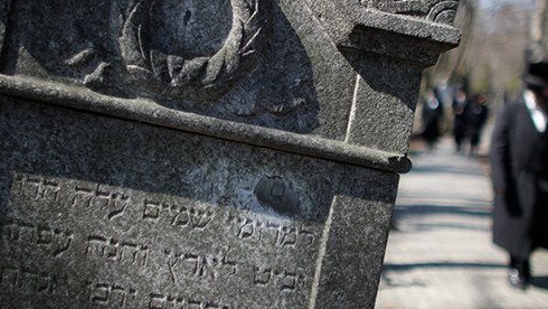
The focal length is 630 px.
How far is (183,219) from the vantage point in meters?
2.46

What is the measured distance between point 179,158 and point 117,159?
0.23m

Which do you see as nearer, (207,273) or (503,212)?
(207,273)

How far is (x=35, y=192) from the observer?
7.92 feet

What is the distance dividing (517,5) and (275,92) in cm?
4821

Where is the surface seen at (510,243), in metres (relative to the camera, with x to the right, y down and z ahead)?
(2.28, 0.86, 6.09)

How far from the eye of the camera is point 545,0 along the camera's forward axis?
17310 millimetres

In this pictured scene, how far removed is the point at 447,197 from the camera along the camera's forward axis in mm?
12713

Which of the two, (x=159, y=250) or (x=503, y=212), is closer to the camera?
(x=159, y=250)

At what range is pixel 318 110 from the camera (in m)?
2.44

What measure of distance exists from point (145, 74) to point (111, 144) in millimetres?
306

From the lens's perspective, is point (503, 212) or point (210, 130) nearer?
point (210, 130)

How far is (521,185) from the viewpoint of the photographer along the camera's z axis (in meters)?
6.03

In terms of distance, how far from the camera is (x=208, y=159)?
2.45 metres

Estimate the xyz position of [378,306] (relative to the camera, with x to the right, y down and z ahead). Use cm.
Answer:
(94, 136, 572)

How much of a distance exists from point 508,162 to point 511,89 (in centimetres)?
4359

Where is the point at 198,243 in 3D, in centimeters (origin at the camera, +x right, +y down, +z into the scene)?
(-29, 34, 247)

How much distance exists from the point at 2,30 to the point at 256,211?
3.75 feet

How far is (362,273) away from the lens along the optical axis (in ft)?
8.19

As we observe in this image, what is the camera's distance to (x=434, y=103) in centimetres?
2321

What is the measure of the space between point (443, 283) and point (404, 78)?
4582 millimetres
